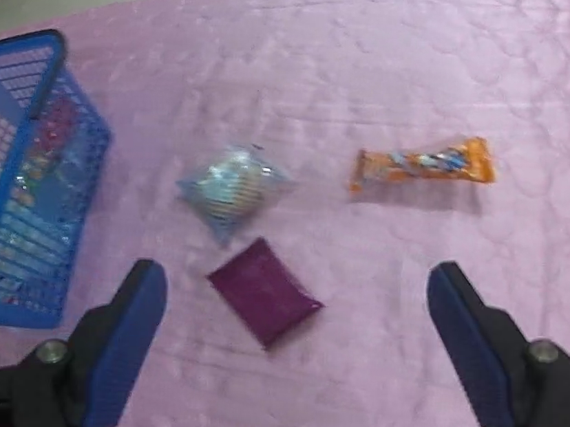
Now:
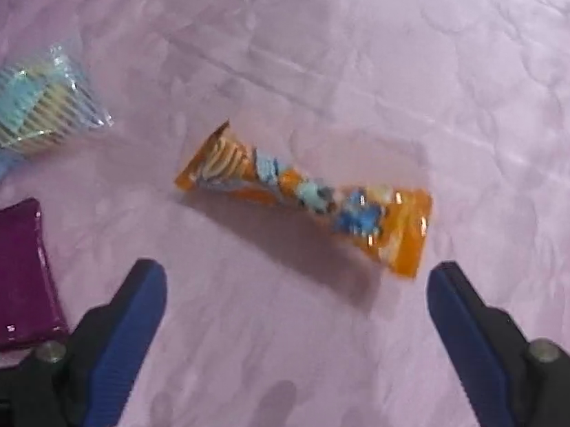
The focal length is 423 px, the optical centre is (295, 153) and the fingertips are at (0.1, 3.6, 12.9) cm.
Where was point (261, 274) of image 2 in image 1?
[417, 220]
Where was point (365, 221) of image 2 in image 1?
[459, 162]
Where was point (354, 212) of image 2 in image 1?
[451, 159]
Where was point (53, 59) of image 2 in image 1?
[235, 153]
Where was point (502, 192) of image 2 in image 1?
[521, 125]
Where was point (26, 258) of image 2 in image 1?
[274, 272]
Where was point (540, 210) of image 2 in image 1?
[547, 126]
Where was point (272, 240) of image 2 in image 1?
[415, 198]
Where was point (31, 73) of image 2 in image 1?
[225, 165]
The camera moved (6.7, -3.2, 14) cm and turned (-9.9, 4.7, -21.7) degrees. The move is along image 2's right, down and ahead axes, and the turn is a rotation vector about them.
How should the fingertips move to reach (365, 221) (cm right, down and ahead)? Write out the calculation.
Same point in image 1: (459, 162)
Lens distortion: small
Corrected for the turn = (459, 162) rotated by (9.9, -4.7, 21.7) degrees = (420, 143)
Disparity in y = 143 - 221 = -78 px
Pixels from centre = 143 - 153 = -10 px
Depth = (focal length * move down - pixels from centre * move ahead) / disparity = (423 * (-3.2) - (-10) * 14) / (-78) = (-1353.6 - (-140)) / (-78) = -1213.6 / (-78) = 15.6 cm
Right of the camera = (x - centre x) * depth / focal length = (365 - 295) * 15.6 / 423 = 2.6 cm
Down from the camera = (y - centre y) * depth / focal length = (221 - 153) * 15.6 / 423 = 2.5 cm
Offset = (right, down, depth) - fingertips = (2.6, 2.5, 15.6) - (0.1, 3.6, 12.9) = (2.5, -1.1, 2.7) cm
Would closing now pinch that exact spot? no
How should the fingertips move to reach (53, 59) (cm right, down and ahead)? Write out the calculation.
Same point in image 1: (235, 153)
Lens distortion: too large to triangulate
Estimated depth ~ 20.3 cm
Right of the camera ~ -13.5 cm
Down from the camera ~ -5.3 cm
Offset = (right, down, depth) - fingertips = (-13.5, -5.3, 20.3) - (0.1, 3.6, 12.9) = (-13.6, -8.9, 7.4) cm
Would closing now pinch that exact spot? no
